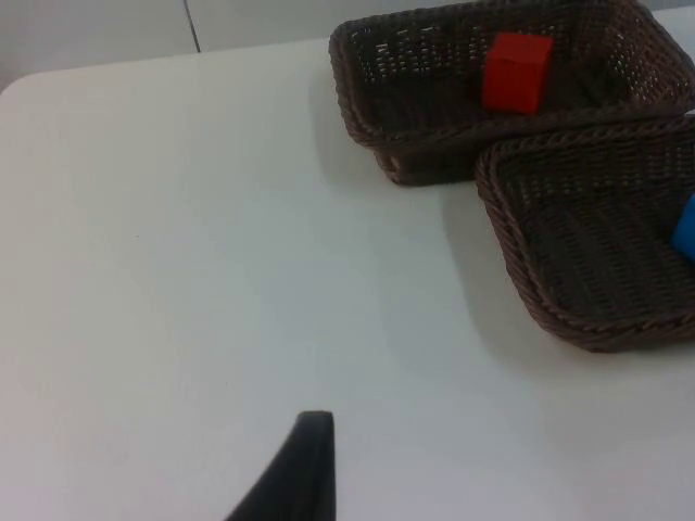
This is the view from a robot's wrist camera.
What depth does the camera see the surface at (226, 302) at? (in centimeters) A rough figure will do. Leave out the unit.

50

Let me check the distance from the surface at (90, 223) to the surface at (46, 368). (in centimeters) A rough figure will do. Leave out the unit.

14

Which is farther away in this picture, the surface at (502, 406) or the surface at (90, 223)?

surface at (90, 223)

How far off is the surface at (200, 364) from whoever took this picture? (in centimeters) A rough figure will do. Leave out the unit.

47

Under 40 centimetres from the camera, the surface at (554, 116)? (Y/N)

N

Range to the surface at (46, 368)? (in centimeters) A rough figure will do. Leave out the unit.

48

